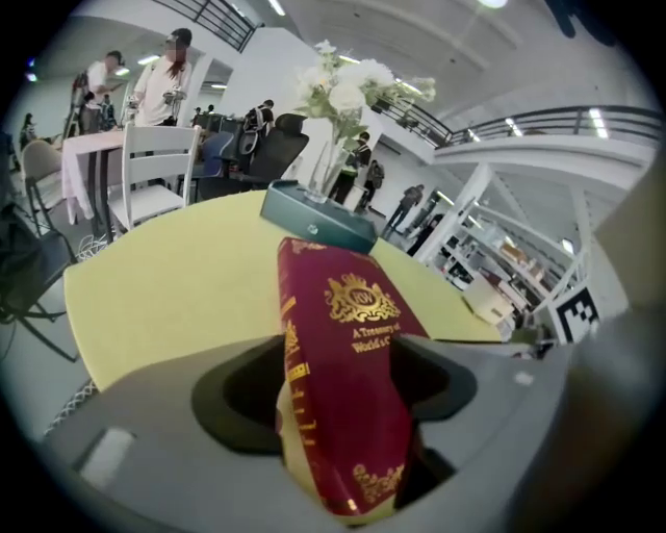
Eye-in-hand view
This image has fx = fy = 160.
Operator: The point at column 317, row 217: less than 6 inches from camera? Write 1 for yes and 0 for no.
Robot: 0
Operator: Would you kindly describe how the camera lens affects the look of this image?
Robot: Wide-angle distortion with dark corners.
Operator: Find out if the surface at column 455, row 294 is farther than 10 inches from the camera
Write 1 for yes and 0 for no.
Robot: 1
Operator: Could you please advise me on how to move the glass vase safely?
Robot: Hold it gently but securely and keep it upright, as it could tip over or break.
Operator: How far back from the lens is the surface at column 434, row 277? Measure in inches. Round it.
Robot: 23 inches.
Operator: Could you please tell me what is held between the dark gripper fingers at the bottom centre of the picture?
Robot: It is a dark red book with gold lettering and decoration.
